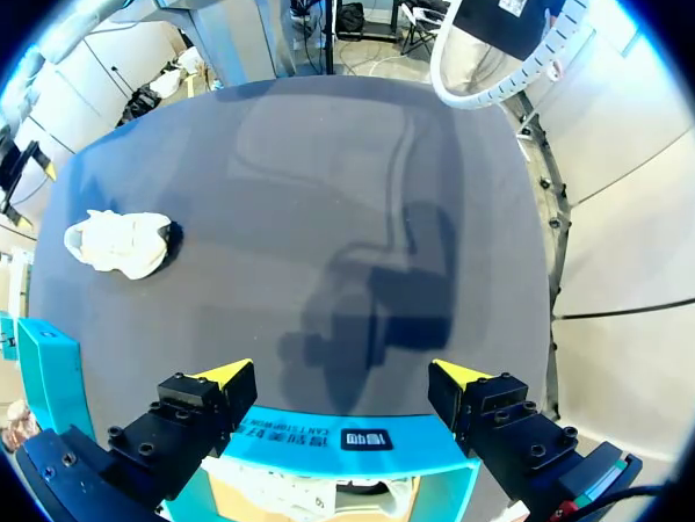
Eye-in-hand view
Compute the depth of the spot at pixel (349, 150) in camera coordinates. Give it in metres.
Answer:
0.382 m.
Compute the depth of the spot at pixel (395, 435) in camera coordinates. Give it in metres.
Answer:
0.231 m.
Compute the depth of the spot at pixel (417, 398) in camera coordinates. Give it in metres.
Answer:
0.296 m.
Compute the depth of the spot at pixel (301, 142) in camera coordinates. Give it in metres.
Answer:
0.385 m.
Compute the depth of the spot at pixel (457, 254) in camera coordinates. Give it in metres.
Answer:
0.344 m.
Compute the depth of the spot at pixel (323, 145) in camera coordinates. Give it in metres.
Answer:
0.383 m.
